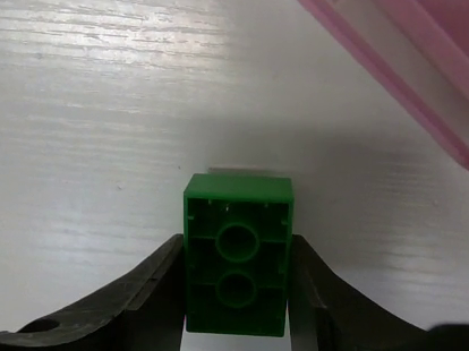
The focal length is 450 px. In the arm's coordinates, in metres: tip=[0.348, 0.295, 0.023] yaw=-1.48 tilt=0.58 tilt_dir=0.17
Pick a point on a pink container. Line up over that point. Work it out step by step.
Pink container: pixel (460, 14)
Spot straight below the gripper: (237, 246)
Error right in the picture ≈ 0.067 m
Error up in the picture ≈ 0.074 m
Picture right, in the arm's axes = (cos(yaw), sin(yaw)) = (cos(-1.48), sin(-1.48)) = (0.091, -0.996)
Picture up, in the arm's axes = (-sin(yaw), cos(yaw)) = (0.996, 0.091)
Move = error right × picture right + error up × picture up = 0.067 × (0.091, -0.996) + 0.074 × (0.996, 0.091) = (0.080, -0.060) m
Goal = tip + move = (0.348, 0.295) + (0.080, -0.060) = (0.428, 0.235) m
Distance to move = √(0.080² + (-0.060)²) = 0.100 m
Lined up already (within 0.02 m)? 0.100 ≥ 0.02, so no
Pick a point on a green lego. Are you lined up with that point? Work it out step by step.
Green lego: pixel (238, 215)
Spot straight below the gripper: (237, 246)
Error right in the picture ≈ 0.003 m
Error up in the picture ≈ 0.017 m
Picture right, in the arm's axes = (cos(yaw), sin(yaw)) = (cos(-1.48), sin(-1.48)) = (0.091, -0.996)
Picture up, in the arm's axes = (-sin(yaw), cos(yaw)) = (0.996, 0.091)
Move = error right × picture right + error up × picture up = 0.003 × (0.091, -0.996) + 0.017 × (0.996, 0.091) = (0.017, -0.001) m
Goal = tip + move = (0.348, 0.295) + (0.017, -0.001) = (0.365, 0.294) m
Distance to move = √(0.017² + (-0.001)²) = 0.017 m
Lined up (within 0.02 m)? 0.017 < 0.02, so yes
